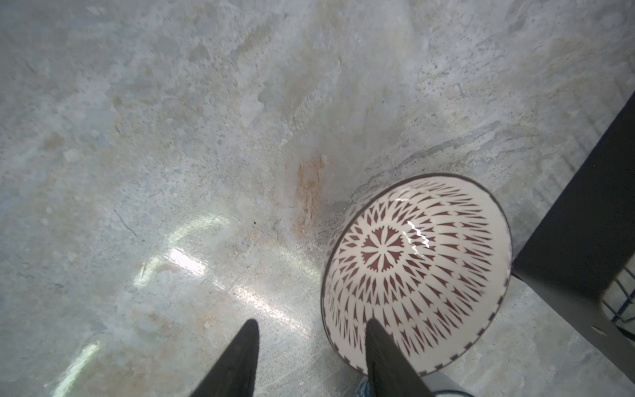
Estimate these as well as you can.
Relative to the end effector, the brown-and-white patterned bowl @ (415, 267) falls on the right.
The distance between the lens and the brown-and-white patterned bowl @ (415, 267) is 161 millimetres.
